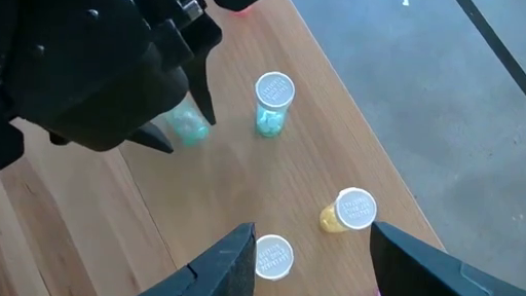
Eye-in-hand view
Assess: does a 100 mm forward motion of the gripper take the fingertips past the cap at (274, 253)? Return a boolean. true
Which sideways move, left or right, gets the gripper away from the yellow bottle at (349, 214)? left
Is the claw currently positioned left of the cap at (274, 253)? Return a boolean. false
